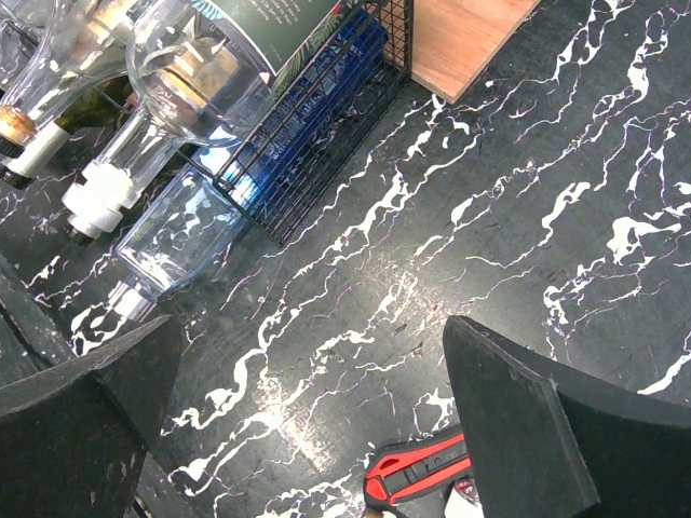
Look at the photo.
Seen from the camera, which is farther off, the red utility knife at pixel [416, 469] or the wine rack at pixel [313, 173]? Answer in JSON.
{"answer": "wine rack"}
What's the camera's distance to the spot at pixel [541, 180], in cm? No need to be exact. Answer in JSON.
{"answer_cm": 41}
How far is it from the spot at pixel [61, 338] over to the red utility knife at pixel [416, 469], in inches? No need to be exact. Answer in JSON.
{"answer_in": 14}
